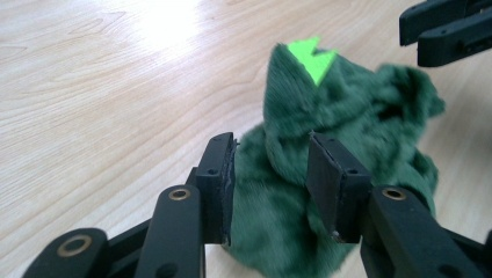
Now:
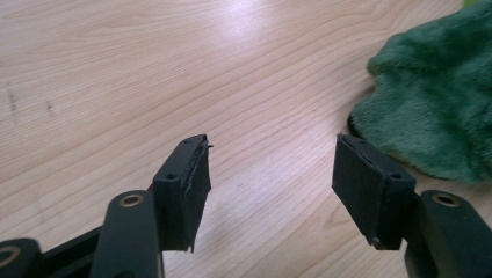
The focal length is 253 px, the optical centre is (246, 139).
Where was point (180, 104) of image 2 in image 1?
[28, 234]
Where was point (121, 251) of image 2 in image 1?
on the gripper
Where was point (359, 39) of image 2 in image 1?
[239, 115]
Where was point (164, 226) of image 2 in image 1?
on the gripper
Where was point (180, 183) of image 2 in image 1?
on the gripper
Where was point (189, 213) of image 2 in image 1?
on the gripper
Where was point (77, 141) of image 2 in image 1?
out of view
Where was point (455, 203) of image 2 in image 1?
on the gripper
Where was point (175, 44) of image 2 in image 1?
[28, 149]
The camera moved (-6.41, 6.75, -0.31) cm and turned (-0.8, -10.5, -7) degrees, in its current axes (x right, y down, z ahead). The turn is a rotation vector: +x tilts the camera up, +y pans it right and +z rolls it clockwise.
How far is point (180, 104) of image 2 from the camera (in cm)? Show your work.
In image 1: (28, 234)
Lens distortion: small
Corrected for the turn = (28, 234) rotated by (0.8, 10.5, 7) degrees = (91, 197)
Parallax in y = 197 - 104 = 93 px
Pixels from centre = 197 - 139 = 58 px
Depth = (focal length * move down - pixels from centre * move ahead) / parallax = (253 * 6.75 - 58 * (-0.31)) / 93 = (1707.75 - (-17.98)) / 93 = 1725.73 / 93 = 18.6 cm
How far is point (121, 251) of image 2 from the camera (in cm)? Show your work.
In image 1: it moves with the camera, so can't triangulate
Depth ≈ 5.2 cm
